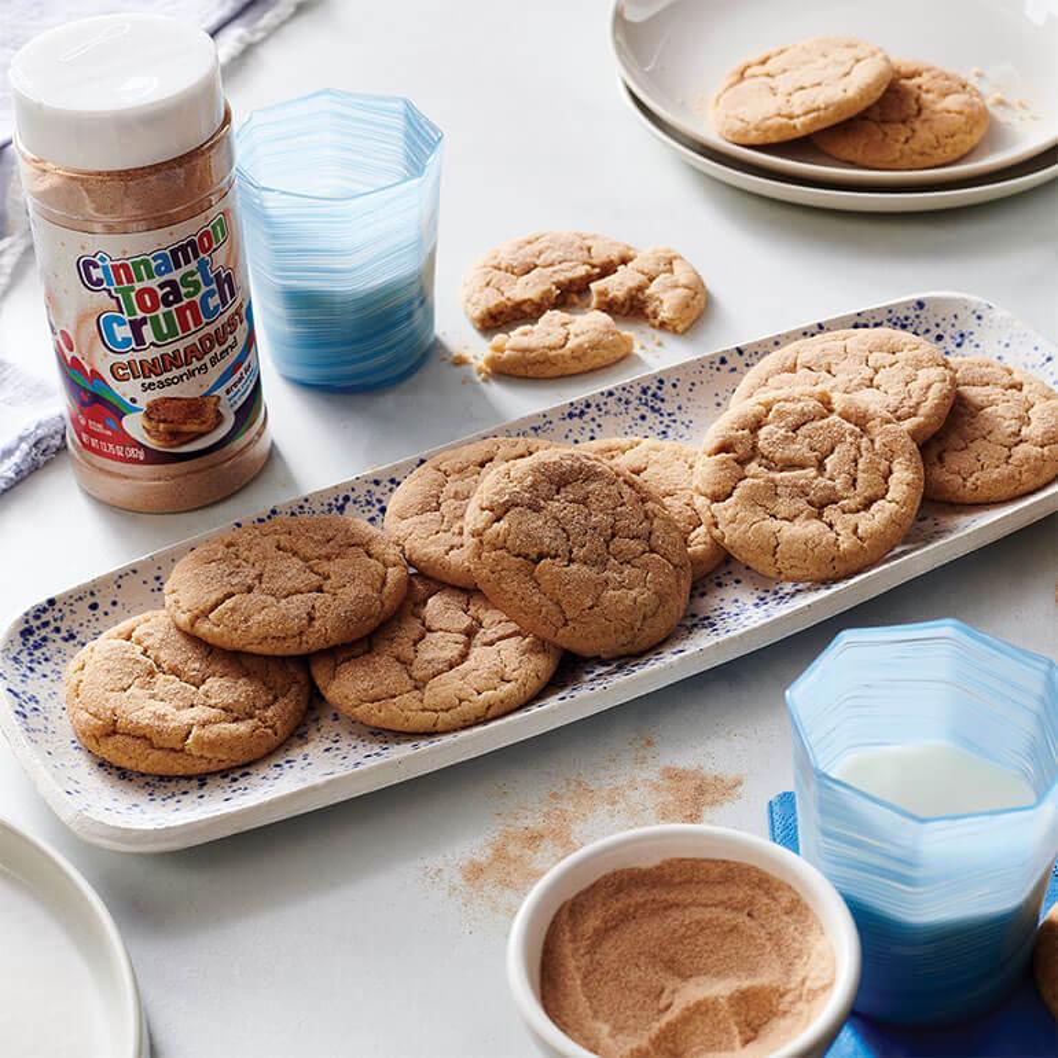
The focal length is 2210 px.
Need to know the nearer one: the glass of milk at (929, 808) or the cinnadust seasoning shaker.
It's the glass of milk.
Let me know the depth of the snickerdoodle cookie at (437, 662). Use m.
Looks like 0.751 m.
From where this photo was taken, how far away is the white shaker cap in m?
Approximately 0.756 m.
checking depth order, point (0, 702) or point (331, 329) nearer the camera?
The nearer one is point (0, 702).
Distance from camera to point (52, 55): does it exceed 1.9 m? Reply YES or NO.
NO
